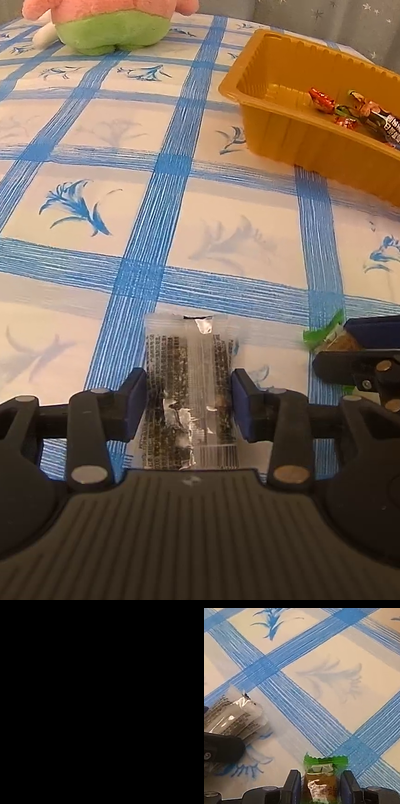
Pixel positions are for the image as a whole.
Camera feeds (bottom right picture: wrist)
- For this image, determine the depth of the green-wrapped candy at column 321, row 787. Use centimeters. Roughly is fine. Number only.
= 14
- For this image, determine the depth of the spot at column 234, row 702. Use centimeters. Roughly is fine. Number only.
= 20
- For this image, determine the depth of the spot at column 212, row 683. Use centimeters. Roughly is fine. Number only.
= 25
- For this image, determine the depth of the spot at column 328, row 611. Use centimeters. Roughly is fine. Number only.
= 28
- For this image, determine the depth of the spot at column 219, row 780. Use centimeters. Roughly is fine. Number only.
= 19
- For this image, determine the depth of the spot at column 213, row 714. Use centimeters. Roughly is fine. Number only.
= 20
